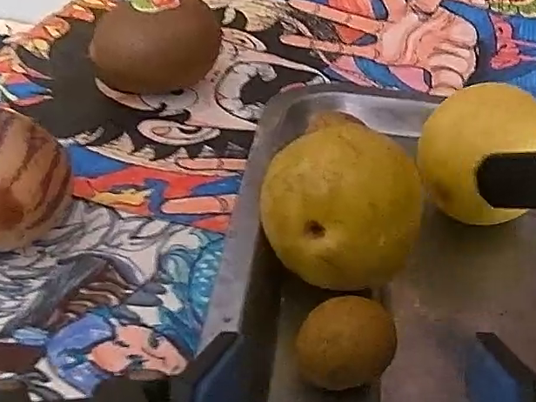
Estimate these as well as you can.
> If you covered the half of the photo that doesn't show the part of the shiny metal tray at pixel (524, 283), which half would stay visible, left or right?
right
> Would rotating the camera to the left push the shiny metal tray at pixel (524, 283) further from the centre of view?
yes
